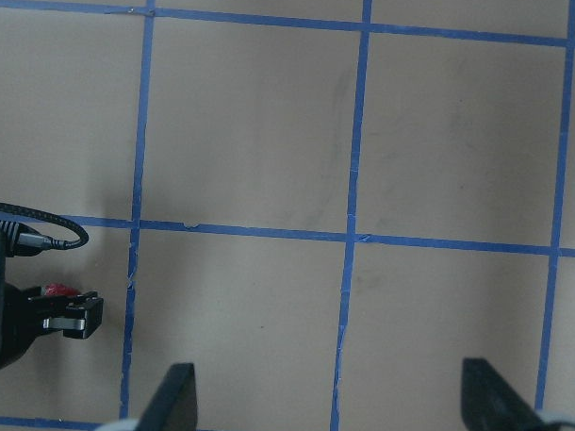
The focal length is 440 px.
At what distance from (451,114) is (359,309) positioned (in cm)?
24.6

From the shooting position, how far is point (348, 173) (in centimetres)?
49.5

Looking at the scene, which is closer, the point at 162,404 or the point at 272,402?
the point at 162,404

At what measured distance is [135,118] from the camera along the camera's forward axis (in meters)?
0.492

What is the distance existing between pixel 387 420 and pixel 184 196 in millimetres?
348

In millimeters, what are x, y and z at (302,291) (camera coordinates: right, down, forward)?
(17, 87, 500)

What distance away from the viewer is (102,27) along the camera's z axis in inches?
19.21

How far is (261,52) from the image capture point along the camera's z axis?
0.490 m

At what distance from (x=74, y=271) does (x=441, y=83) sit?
46.6cm

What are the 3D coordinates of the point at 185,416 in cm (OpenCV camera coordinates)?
(-3.1, 6.0, 13.2)

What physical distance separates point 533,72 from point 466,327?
11.88 inches

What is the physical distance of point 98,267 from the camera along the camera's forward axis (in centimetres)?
49.8

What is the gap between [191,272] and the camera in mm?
498

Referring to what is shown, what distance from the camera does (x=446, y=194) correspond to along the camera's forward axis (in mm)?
497

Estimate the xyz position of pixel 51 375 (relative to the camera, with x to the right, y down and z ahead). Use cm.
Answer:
(-27.0, 18.3, 50.2)

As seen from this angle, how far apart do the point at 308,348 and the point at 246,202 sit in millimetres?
182

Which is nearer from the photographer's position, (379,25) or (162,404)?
(162,404)

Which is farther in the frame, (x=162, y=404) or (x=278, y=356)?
(x=278, y=356)

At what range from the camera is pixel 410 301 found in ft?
1.646

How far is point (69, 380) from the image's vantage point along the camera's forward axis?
0.503m

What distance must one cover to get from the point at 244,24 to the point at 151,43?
0.106 meters
